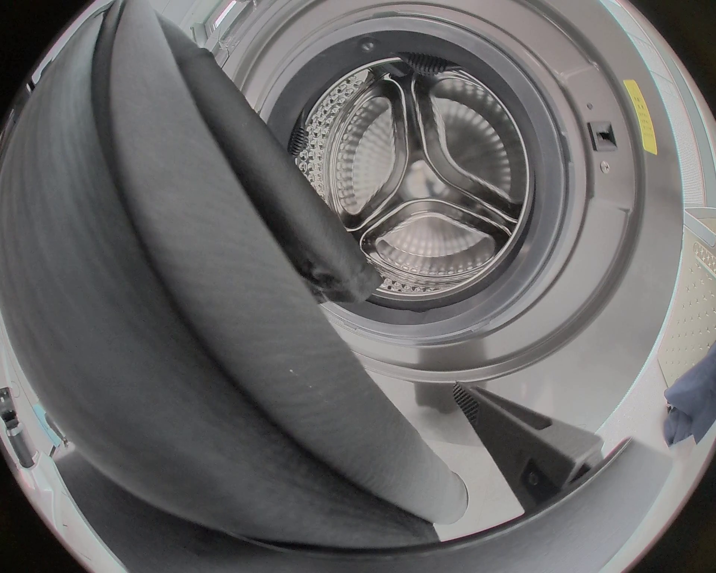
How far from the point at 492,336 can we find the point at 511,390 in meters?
0.086

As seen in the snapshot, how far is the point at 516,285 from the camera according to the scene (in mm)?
129

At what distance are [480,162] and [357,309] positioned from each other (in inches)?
14.55

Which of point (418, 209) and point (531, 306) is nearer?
point (531, 306)

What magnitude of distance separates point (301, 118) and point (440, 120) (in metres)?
0.282

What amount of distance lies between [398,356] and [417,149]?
387 millimetres

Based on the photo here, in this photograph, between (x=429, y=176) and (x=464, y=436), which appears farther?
(x=429, y=176)

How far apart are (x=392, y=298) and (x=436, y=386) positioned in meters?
0.136

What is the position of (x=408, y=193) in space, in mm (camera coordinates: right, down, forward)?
(109, -205, 393)

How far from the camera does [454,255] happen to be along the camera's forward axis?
41.8cm

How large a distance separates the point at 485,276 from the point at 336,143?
460 millimetres

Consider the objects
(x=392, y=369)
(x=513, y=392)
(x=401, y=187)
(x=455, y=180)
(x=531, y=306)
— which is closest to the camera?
(x=531, y=306)

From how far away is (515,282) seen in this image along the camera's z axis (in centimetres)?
12.9

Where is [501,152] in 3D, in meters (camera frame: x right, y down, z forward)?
(0.279, -0.262, 0.276)

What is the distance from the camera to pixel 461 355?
7.68 inches

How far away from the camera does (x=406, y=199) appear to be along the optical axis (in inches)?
15.88

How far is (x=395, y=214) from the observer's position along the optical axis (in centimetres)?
43.7

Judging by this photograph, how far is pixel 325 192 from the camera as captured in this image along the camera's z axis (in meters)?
0.481

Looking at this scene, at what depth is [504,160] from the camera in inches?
11.06

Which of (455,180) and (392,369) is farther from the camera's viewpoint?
(455,180)

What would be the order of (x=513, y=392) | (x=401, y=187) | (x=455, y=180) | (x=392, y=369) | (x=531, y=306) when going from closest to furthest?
(x=531, y=306), (x=513, y=392), (x=392, y=369), (x=455, y=180), (x=401, y=187)

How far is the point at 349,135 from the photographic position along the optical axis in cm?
39.7

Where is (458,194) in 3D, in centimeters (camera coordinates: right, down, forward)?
(20.5, -18.9, 34.7)
